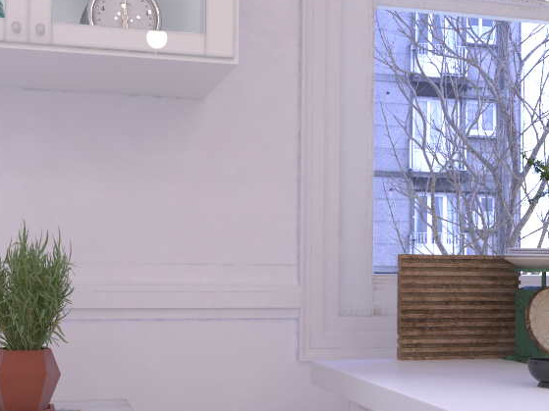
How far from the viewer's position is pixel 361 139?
230 cm

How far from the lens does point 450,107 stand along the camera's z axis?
6.02 m

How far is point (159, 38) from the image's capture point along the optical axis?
5.70 feet

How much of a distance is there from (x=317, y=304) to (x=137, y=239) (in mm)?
479

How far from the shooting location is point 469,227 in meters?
4.30

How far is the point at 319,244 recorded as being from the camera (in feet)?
7.23

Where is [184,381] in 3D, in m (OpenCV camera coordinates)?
(-0.22, 0.43, 2.10)

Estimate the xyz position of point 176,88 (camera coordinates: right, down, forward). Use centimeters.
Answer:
(-23, -27, 204)

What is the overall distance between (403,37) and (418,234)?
1.35 metres

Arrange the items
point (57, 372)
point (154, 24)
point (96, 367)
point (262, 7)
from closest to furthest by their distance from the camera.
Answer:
point (57, 372) < point (154, 24) < point (96, 367) < point (262, 7)

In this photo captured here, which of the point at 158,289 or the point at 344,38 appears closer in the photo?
the point at 158,289

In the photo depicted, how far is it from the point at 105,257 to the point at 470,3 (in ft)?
4.17

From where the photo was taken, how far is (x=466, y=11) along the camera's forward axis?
8.22ft

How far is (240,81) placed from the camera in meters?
2.18

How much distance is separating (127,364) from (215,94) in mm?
692

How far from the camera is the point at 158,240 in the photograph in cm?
211

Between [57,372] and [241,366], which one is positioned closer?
[57,372]

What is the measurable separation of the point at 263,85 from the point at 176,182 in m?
0.33

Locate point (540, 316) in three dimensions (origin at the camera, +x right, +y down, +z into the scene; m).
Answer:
(0.57, 0.24, 1.85)

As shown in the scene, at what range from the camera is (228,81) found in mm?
2176

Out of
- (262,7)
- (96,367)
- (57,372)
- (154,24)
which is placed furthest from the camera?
(262,7)

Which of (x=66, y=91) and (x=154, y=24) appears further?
(x=66, y=91)

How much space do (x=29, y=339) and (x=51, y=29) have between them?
59 centimetres
